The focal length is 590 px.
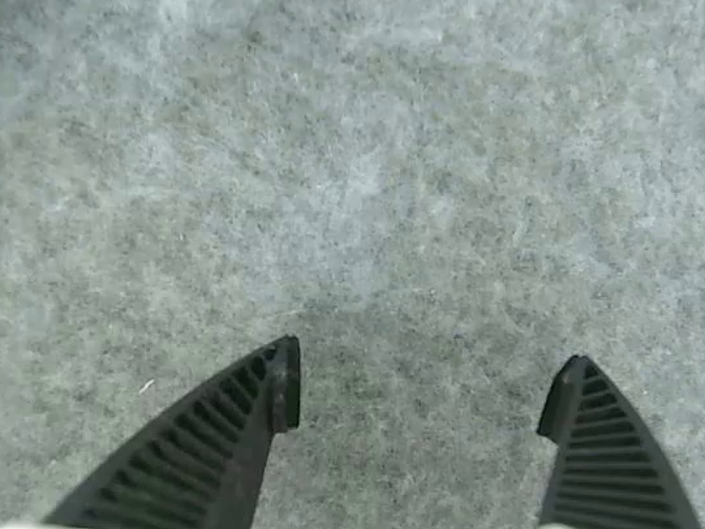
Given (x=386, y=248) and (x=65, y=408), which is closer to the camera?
(x=65, y=408)

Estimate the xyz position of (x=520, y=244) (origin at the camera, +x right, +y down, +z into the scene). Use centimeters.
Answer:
(4.6, -0.6, 16.6)

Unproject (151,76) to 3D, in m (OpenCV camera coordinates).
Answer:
(-0.048, -0.045, 0.139)

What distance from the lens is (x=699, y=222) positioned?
0.602 ft

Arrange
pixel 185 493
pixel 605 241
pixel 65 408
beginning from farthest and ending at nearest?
pixel 605 241 → pixel 65 408 → pixel 185 493

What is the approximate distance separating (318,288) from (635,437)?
75mm

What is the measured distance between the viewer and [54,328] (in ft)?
0.429

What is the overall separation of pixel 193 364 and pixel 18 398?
3.8cm

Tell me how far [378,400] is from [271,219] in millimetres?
53

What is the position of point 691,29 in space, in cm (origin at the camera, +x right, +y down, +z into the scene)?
(10.4, -7.2, 18.7)

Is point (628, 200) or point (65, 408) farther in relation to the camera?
point (628, 200)

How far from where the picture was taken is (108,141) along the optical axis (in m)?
0.136

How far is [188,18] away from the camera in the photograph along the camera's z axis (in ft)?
0.466

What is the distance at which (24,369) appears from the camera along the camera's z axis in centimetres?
12.9

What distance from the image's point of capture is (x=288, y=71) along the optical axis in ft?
0.487

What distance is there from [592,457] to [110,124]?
0.398 ft

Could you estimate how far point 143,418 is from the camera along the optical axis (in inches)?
5.35

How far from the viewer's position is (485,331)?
16.2 cm

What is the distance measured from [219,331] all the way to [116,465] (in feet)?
0.192

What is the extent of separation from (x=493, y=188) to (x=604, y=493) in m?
0.091

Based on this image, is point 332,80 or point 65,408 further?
point 332,80

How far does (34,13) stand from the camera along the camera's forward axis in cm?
13.2

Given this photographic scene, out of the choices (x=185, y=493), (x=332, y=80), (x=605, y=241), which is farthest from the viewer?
(x=605, y=241)
